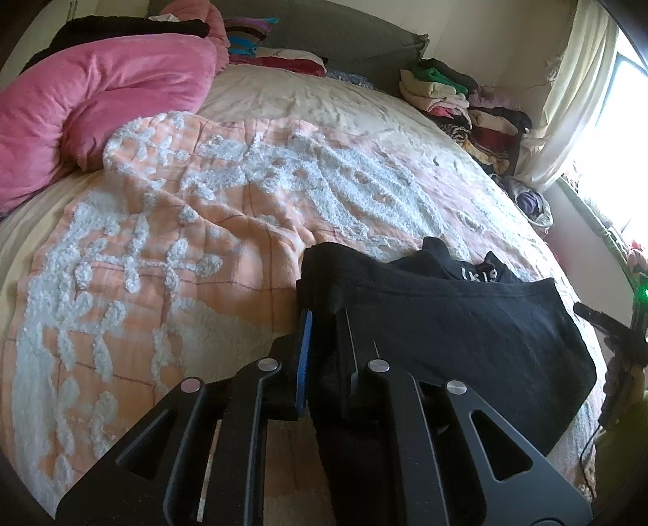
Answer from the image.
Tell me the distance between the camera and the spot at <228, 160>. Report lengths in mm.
282 mm
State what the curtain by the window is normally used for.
It is normally used to block light and give privacy.
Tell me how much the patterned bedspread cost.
The photo can't show what the bedspread cost.
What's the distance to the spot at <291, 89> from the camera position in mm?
725 mm
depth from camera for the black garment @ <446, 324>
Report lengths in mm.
171 mm
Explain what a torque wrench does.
It tightens a bolt or nut to a specific, measured torque.
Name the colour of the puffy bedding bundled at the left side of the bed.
Pink.
